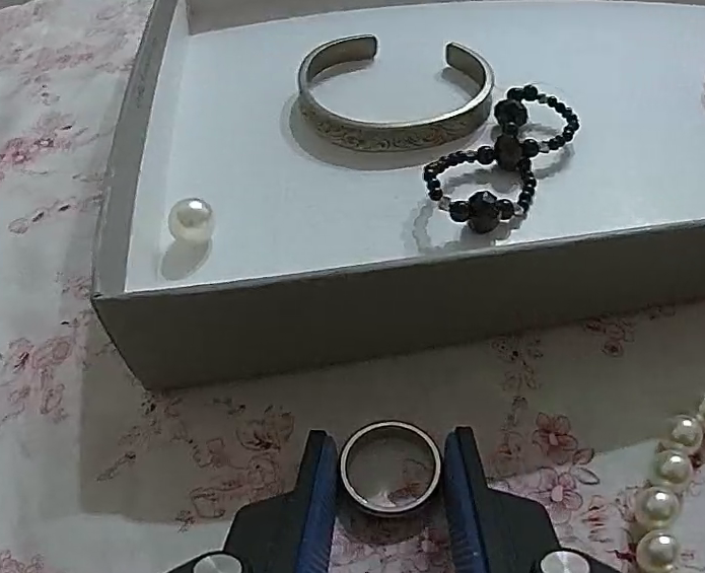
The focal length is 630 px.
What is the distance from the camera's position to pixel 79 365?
0.482 ft

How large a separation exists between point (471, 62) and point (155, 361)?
0.151 m

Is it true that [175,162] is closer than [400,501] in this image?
No

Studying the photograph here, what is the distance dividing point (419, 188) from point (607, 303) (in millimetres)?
65

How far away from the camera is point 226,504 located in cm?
12.3

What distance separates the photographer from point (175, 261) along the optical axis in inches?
6.43

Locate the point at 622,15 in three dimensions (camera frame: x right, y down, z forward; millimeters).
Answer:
(124, -127, 252)

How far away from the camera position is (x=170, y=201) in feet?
0.594

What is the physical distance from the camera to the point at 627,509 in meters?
0.115

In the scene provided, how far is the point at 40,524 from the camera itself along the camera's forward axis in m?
0.120

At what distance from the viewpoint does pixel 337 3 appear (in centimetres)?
25.8

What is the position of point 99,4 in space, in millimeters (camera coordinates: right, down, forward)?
(-139, -153, 297)

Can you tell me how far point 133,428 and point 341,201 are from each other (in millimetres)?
85

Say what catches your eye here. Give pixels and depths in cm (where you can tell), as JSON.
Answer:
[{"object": "grey tray", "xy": [495, 315], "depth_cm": 13.4}, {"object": "silver ring", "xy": [391, 468]}]

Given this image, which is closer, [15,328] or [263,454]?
[263,454]

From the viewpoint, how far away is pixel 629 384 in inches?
5.28

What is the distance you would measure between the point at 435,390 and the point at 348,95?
0.386 feet

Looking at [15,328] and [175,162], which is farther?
[175,162]
